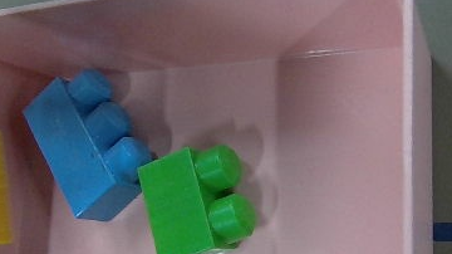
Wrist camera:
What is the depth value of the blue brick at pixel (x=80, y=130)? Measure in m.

0.386 m

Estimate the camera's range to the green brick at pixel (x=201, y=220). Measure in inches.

13.3 in

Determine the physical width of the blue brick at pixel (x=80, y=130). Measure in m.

0.060 m

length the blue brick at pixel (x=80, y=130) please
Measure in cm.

10.0 cm

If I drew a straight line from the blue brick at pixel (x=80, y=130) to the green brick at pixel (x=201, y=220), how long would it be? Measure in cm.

11.3 cm

